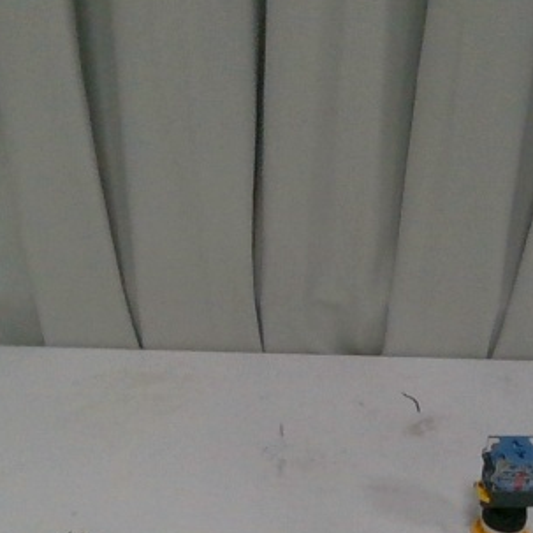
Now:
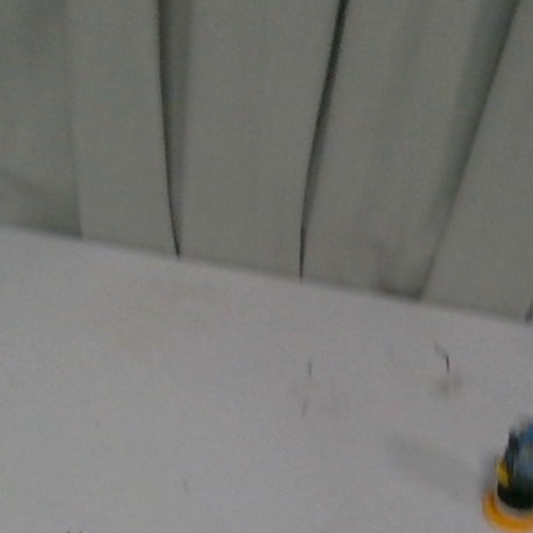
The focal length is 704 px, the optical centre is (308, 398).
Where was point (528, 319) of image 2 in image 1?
[490, 354]
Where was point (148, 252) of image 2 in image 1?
[111, 348]
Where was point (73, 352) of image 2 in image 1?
[43, 450]
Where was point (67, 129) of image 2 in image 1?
[18, 242]
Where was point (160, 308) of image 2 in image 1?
[128, 397]
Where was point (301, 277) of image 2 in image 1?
[263, 349]
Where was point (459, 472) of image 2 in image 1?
[443, 505]
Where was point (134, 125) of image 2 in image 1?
[80, 228]
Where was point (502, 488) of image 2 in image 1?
[486, 511]
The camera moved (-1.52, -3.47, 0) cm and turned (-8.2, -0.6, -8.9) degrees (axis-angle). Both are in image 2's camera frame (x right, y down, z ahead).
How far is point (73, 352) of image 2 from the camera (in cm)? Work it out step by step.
Match in image 1: (43, 450)
Lens distortion: small
Without the rotation = (43, 450) rotated by (8.2, 0.6, 8.9) degrees = (53, 308)
Disparity in y = 308 − 352 = -44 px
Pixels from centre = 308 − 398 = -90 px
Depth = (focal length × move down − pixels from centre × move ahead) ÷ disparity = (704 × (-3.47) − (-90) × 0) ÷ (-44) = (-2442.88 − 0) ÷ (-44) = -2442.88 ÷ (-44) = 55.5 cm
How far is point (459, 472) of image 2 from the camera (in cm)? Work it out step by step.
Match in image 1: (443, 505)
Lens distortion: small
Without the rotation = (443, 505) rotated by (8.2, 0.6, 8.9) degrees = (439, 424)
Disparity in y = 424 − 472 = -48 px
Pixels from centre = 424 − 398 = 26 px
Depth = (focal length × move down − pixels from centre × move ahead) ÷ disparity = (704 × (-3.47) − 26 × 0) ÷ (-48) = (-2442.88 − 0) ÷ (-48) = -2442.88 ÷ (-48) = 50.9 cm
